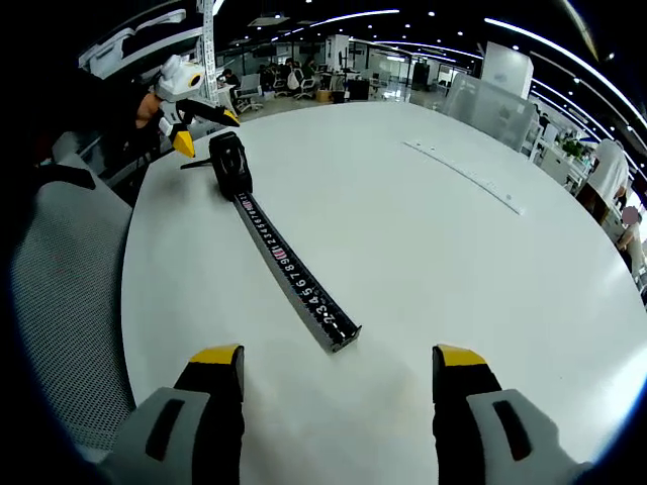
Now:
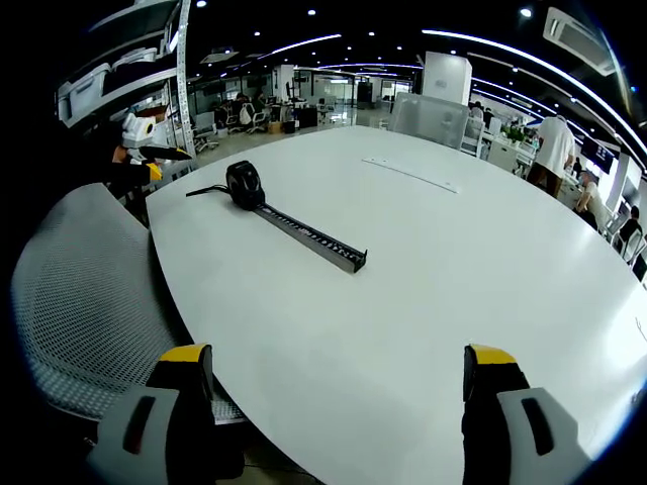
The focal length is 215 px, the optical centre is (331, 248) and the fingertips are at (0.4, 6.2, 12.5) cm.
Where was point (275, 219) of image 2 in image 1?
[249, 218]
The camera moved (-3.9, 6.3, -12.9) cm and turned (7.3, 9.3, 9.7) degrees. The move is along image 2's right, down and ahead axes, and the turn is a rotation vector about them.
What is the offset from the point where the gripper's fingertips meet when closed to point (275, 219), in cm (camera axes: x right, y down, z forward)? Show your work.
Match in image 1: (249, 218)
Lens distortion: small
Without the rotation = (249, 218) rotated by (-7.3, -9.3, -9.7) degrees = (205, 263)
Shift in x = 205 − 275 = -70 px
Pixels from centre = 205 − 331 = -126 px
Depth = (focal length × move right − pixels from centre × move ahead) / shift = (215 × (-3.9) − (-126) × (-12.9)) / (-70) = (-838.5 − 1625.4) / (-70) = -2463.9 / (-70) = 35.2 cm
Right of the camera ≈ -9.4 cm
Down from the camera ≈ -4.9 cm
From the fingertips = (right, down, depth) − fingertips = (-9.4, -4.9, 35.2) − (0.4, 6.2, 12.5) = (-9.8, -11.1, 22.7) cm
Is that point where the fingertips would close? no
